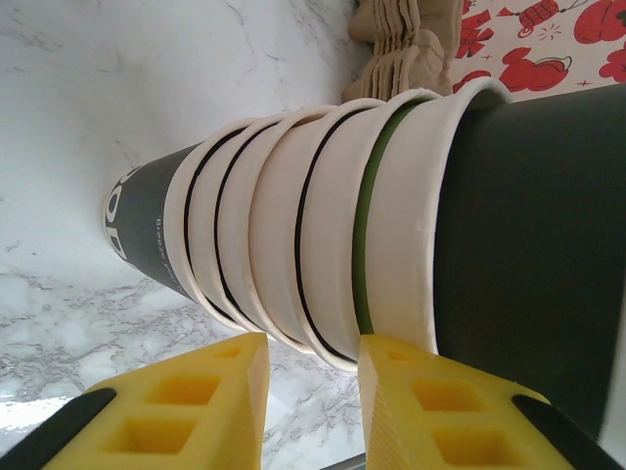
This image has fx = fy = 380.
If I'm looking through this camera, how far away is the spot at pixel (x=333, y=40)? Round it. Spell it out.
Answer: Thirty-five centimetres.
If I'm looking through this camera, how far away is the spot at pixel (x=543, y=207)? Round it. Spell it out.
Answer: Seven centimetres.
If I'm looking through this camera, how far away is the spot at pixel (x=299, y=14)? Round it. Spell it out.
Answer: Thirty-one centimetres.
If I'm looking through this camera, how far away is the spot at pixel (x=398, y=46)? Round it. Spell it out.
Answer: Thirty-two centimetres.
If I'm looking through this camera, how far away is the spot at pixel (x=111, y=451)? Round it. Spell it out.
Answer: Five centimetres.
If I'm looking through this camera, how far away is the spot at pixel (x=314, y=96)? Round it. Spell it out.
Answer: Thirty-three centimetres.
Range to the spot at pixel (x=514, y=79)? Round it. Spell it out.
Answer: Thirty-eight centimetres.
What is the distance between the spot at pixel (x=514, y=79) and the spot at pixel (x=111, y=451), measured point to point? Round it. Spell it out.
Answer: Forty-four centimetres.
